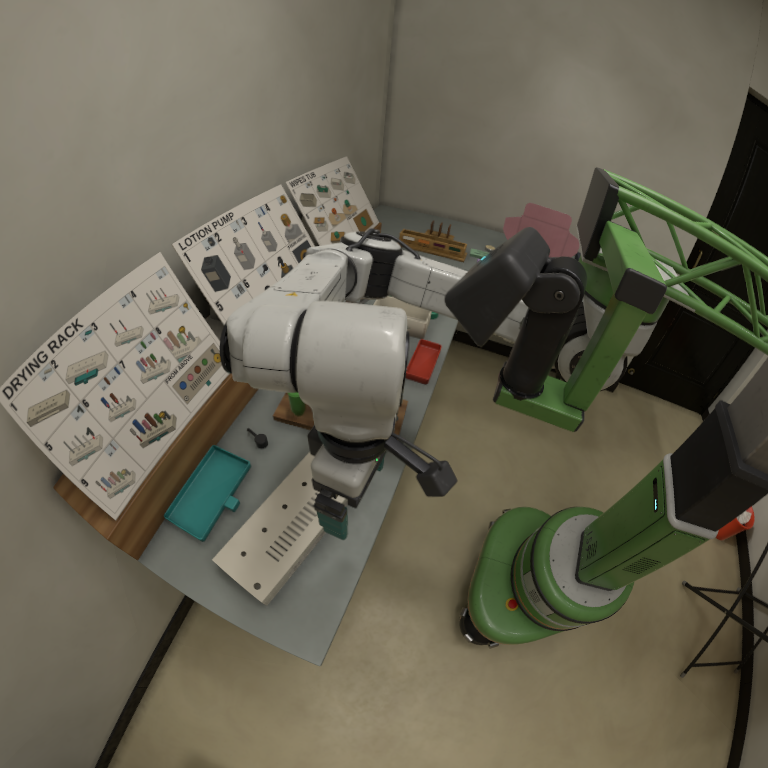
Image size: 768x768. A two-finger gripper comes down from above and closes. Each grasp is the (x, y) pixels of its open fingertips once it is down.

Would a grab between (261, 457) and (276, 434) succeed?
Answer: No

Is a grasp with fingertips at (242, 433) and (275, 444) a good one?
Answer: Yes

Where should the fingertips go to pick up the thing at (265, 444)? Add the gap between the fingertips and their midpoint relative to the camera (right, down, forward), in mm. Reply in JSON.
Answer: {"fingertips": [[255, 455], [269, 431]], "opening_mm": 68, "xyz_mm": [-269, 132, 772]}

